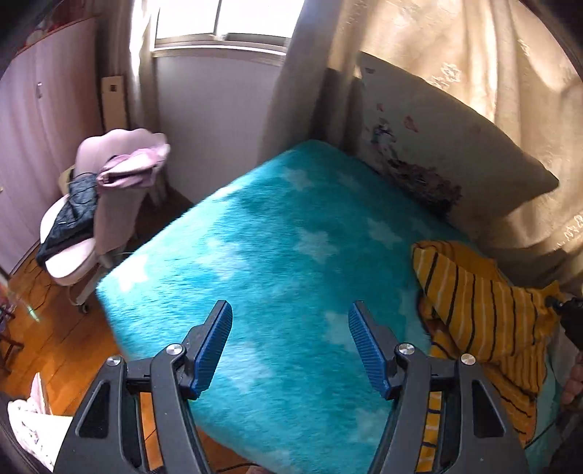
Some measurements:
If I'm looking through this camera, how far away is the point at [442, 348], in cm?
around 19.9 centimetres
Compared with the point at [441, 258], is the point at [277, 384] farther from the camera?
nope
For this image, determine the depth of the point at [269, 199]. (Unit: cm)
around 28.1 centimetres
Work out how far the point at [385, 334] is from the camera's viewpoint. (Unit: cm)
around 8.1 centimetres
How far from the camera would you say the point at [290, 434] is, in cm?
around 13.4 centimetres
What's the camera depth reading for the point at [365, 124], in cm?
around 32.1 centimetres
